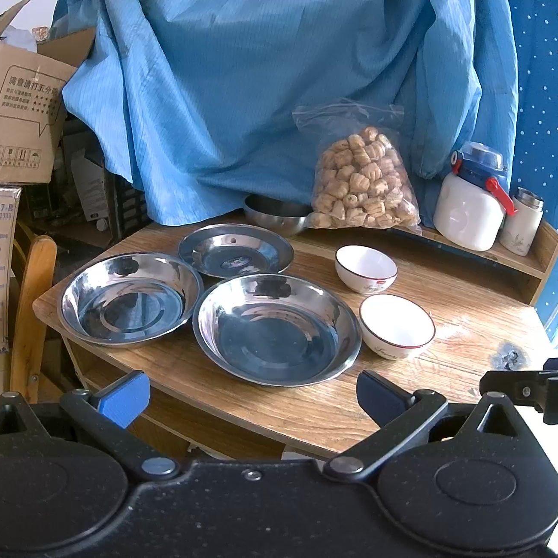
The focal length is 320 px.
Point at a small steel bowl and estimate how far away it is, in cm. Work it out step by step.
Location: (219, 250)
Edge pixels: (178, 251), (293, 251)
Size in the image = 293 - 178 = 115 px
Physical size ≈ 15.6 cm
Depth = focal length · physical size / size in the image = 320 · 15.6 / 115 = 43.4 cm
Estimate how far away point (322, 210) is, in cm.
43.1
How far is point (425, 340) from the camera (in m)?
0.294
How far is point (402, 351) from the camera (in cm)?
27.9
